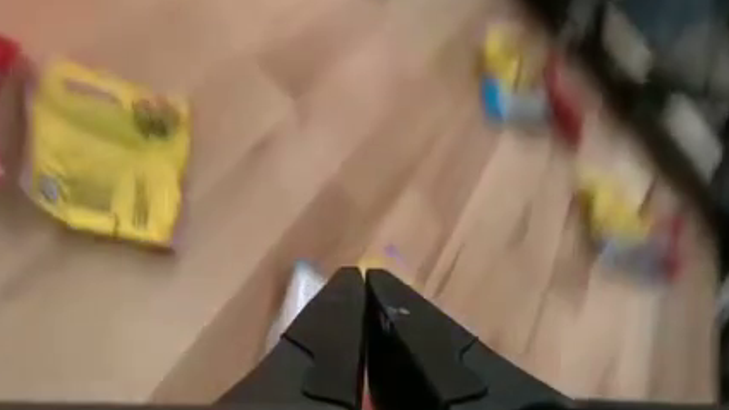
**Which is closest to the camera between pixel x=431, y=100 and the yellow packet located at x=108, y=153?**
yellow packet located at x=108, y=153

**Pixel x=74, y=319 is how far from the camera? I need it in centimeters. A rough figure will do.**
21

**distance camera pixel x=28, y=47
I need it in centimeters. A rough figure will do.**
23

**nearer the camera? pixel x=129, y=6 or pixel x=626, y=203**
pixel x=129, y=6

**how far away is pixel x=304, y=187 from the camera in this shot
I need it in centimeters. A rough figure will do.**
31

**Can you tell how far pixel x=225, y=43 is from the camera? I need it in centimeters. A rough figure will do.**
31

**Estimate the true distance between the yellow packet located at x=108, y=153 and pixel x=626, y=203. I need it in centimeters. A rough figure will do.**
47

